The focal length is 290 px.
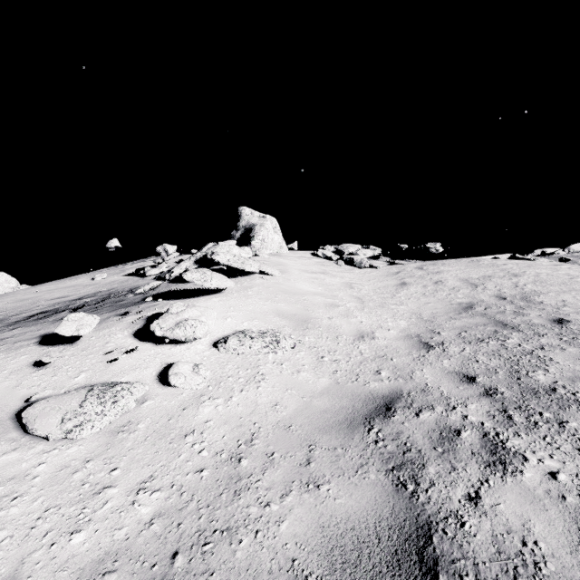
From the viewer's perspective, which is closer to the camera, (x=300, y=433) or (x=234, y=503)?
(x=234, y=503)

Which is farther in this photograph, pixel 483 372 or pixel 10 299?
pixel 10 299

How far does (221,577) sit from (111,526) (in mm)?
987

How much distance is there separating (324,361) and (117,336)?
346cm

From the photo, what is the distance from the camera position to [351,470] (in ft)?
7.86

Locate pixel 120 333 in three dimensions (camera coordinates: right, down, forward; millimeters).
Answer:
(-2907, 736, 4961)

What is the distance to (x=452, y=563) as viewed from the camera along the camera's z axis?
5.35 feet

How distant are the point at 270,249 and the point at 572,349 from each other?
11.5 meters

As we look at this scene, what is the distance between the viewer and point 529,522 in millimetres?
1820

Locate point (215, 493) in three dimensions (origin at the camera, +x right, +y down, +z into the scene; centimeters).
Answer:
(-60, 162, 231)

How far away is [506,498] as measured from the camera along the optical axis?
2000 millimetres

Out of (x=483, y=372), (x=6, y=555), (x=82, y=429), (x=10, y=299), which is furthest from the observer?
(x=10, y=299)

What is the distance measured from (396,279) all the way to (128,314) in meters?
8.92

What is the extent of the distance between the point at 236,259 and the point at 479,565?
24.2ft

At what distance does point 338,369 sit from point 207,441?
7.15ft

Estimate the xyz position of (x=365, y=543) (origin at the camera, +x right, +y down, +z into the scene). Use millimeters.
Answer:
(467, 1562, 1788)

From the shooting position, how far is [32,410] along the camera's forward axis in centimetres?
302

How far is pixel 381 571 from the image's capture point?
1623 millimetres

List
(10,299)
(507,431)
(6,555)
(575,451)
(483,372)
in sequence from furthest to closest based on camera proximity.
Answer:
1. (10,299)
2. (483,372)
3. (507,431)
4. (575,451)
5. (6,555)

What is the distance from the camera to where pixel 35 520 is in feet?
7.03

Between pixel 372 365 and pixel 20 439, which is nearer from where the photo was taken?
pixel 20 439

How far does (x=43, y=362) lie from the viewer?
4160 millimetres

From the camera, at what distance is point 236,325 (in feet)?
17.1
